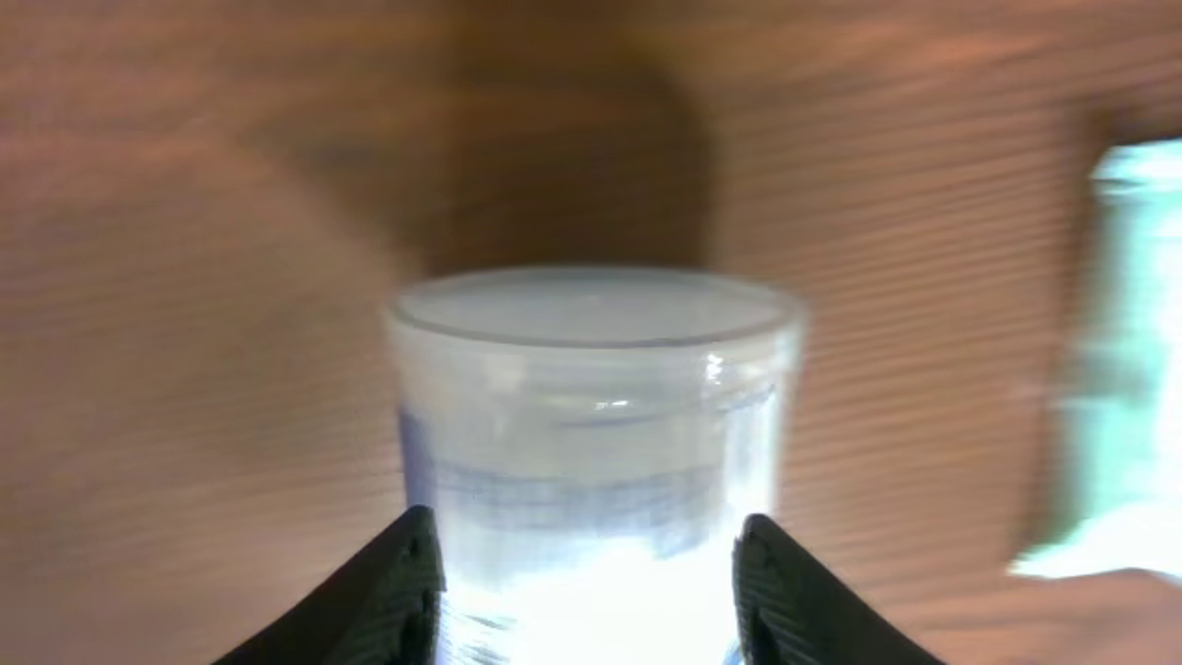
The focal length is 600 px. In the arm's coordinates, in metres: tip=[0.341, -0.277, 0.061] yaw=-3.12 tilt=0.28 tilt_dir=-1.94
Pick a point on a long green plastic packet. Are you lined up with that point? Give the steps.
Long green plastic packet: pixel (1114, 529)
Going straight down, the gripper lands at: (568, 426)
Offset right in the image ≈ 0.176 m
Offset up in the image ≈ -0.045 m
Image right, in the arm's axes = (cos(yaw), sin(yaw)) = (cos(-3.12), sin(-3.12)) = (-1.000, -0.022)
Image up, in the arm's axes = (-sin(yaw), cos(yaw)) = (0.022, -1.000)
Move = offset right × image right + offset up × image up = 0.176 × (-1.000, -0.022) + (-0.045) × (0.022, -1.000) = (-0.177, 0.041) m
Target = tip + move = (0.341, -0.277) + (-0.177, 0.041) = (0.164, -0.236) m
Length of the move = √((-0.177)² + 0.041²) = 0.182 m
Lined up (within 0.02 m)? 0.182 ≥ 0.02, so no
